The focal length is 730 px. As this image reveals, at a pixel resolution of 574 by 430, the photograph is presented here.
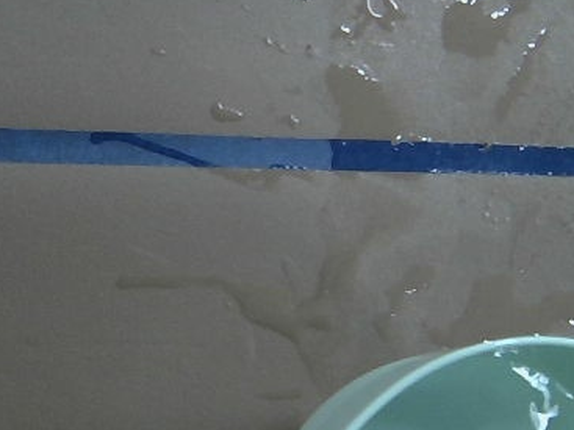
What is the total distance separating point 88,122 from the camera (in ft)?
0.680

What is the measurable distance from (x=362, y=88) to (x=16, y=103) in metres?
0.106

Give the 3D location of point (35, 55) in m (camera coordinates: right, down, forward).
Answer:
(-0.072, -0.046, 0.203)

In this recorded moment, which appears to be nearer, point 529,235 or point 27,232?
point 27,232

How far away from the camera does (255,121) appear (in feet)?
0.732

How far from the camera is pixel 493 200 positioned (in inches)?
9.74

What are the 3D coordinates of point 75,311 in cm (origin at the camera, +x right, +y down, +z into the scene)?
(-6.1, 2.8, 20.4)

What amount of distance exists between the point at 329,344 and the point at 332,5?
0.106 m

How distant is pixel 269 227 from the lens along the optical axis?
8.79 inches

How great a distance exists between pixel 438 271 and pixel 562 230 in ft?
0.156

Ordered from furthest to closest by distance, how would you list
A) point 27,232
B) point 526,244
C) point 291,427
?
point 526,244, point 291,427, point 27,232

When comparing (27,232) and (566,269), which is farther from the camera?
(566,269)

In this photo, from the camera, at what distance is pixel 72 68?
206mm

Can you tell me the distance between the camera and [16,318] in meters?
0.199

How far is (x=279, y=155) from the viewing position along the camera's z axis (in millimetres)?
225

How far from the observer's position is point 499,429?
213 mm

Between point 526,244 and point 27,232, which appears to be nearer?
point 27,232

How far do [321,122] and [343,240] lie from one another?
0.037 meters

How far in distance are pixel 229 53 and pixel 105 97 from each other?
40 mm

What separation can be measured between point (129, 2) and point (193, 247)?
0.245 feet

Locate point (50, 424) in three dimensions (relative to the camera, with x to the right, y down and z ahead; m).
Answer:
(-0.067, 0.060, 0.201)

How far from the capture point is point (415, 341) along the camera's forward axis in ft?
0.777

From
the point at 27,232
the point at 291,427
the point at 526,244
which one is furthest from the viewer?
the point at 526,244
